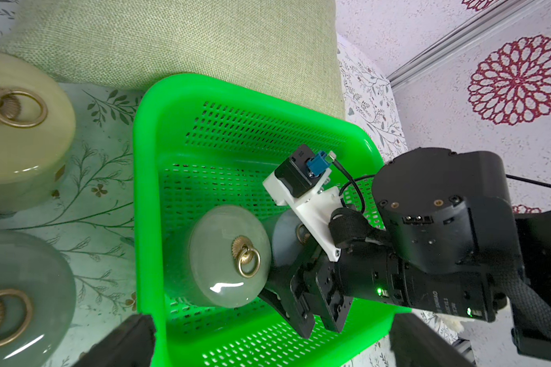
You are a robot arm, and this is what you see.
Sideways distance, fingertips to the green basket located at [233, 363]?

Left 0.041 meters

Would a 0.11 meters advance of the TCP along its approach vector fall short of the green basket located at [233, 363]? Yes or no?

No

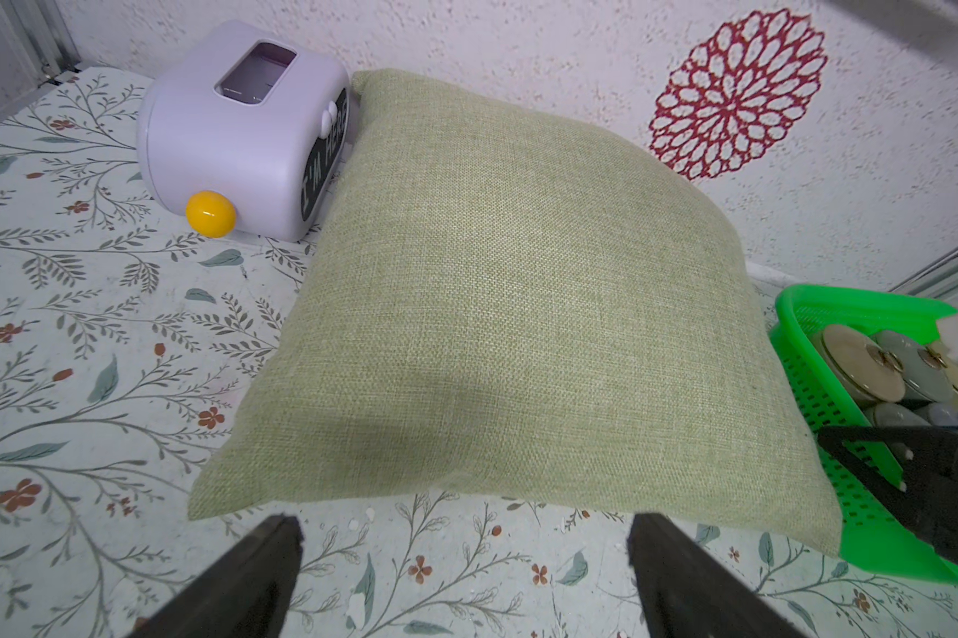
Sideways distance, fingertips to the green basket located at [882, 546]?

Right 0.313 meters

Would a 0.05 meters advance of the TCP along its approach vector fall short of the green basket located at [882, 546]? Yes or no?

Yes

